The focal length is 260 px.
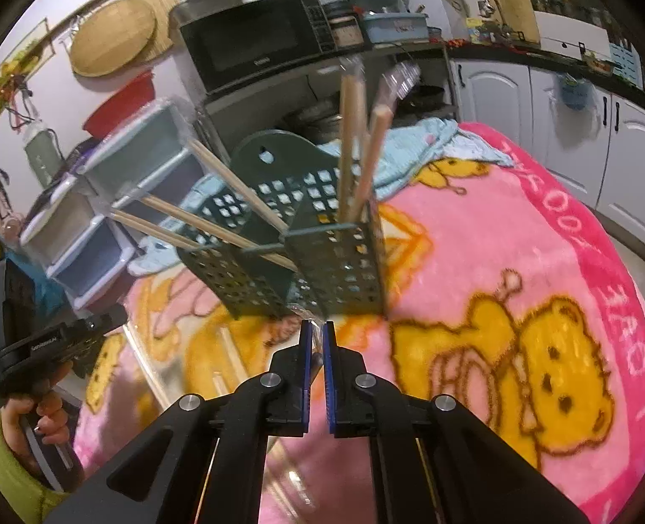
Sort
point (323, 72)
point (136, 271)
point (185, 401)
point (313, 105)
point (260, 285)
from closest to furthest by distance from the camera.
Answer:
1. point (185, 401)
2. point (260, 285)
3. point (136, 271)
4. point (313, 105)
5. point (323, 72)

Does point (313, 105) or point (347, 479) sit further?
point (313, 105)

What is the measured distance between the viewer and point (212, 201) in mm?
252

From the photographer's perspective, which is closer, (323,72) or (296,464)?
(296,464)

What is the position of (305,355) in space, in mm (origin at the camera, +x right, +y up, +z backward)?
(-6, -35, -92)

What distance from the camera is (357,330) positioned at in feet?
0.740

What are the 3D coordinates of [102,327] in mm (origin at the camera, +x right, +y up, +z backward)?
(-193, -57, -161)

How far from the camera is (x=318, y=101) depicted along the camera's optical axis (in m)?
0.875

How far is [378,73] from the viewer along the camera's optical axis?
1.134 metres

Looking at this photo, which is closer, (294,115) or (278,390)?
(278,390)

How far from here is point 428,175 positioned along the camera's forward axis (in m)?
0.366

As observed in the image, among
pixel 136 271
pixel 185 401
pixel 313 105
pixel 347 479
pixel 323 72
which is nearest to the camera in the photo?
pixel 185 401

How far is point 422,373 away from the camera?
0.179 meters

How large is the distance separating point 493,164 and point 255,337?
43.5cm

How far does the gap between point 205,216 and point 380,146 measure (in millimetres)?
200

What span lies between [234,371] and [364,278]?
0.155 metres

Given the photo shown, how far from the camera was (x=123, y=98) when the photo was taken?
1.459 feet

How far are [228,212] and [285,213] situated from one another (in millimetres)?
66

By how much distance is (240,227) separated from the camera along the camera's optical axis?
8.28 inches

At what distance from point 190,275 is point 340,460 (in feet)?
1.126

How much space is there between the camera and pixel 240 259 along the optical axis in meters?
0.201

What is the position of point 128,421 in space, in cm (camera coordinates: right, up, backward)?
(-24.3, -20.1, -20.8)

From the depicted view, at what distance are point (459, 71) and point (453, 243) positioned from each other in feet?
4.088
